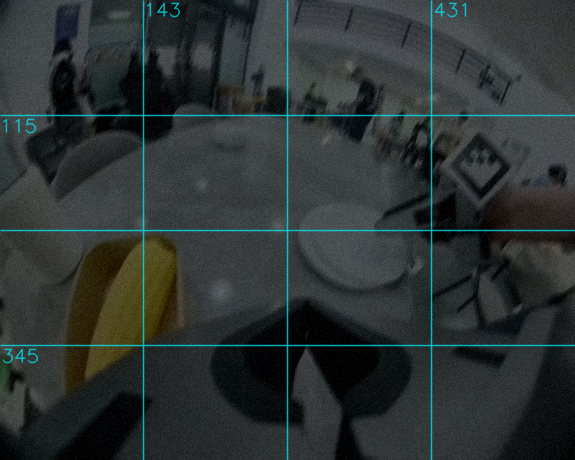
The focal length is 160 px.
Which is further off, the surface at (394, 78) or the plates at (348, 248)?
The surface at (394, 78)

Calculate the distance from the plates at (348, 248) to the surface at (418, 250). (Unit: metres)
1.634 m

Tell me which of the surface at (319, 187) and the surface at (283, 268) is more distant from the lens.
The surface at (319, 187)

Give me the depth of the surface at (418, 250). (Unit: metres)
1.333 m

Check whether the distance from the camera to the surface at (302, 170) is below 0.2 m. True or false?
False

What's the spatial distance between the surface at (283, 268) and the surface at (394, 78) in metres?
5.979 m

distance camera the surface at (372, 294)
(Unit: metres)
0.193 m

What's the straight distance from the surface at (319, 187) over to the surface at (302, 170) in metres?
0.073 m

